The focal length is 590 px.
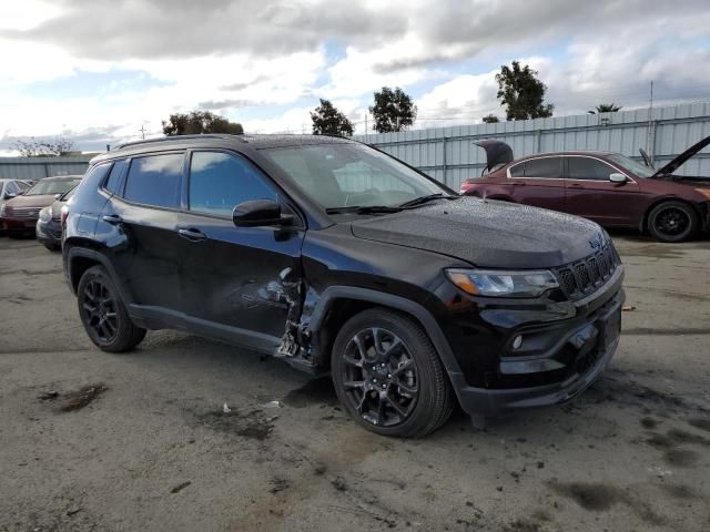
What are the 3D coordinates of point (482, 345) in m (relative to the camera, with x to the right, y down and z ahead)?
(0.61, 0.38, 2.86)

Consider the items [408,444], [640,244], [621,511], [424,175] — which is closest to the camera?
[621,511]

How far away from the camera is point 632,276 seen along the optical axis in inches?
286

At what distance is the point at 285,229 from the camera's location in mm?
3508

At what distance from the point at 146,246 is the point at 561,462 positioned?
318 centimetres

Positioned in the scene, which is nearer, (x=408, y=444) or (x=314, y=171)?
(x=408, y=444)

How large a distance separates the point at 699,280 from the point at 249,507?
6122 mm

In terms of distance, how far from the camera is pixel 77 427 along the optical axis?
370 centimetres

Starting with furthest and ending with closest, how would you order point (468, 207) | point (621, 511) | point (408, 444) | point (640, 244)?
point (640, 244) → point (468, 207) → point (408, 444) → point (621, 511)

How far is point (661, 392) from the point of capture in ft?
12.4

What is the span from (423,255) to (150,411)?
2.16 m

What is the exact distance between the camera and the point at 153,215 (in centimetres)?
437

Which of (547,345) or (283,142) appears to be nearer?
(547,345)

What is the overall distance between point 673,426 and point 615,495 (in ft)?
2.90

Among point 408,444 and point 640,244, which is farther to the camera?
point 640,244

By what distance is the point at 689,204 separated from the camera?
9.77 meters

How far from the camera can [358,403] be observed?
3.40 metres

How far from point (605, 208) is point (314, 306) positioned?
841 cm

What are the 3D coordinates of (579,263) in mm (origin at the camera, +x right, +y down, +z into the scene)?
(1179, -15, 3109)

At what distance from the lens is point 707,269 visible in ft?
24.5

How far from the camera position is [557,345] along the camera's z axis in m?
2.89

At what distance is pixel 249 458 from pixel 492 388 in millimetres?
1360

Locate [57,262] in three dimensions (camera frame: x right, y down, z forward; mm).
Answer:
(-5408, -70, 10758)
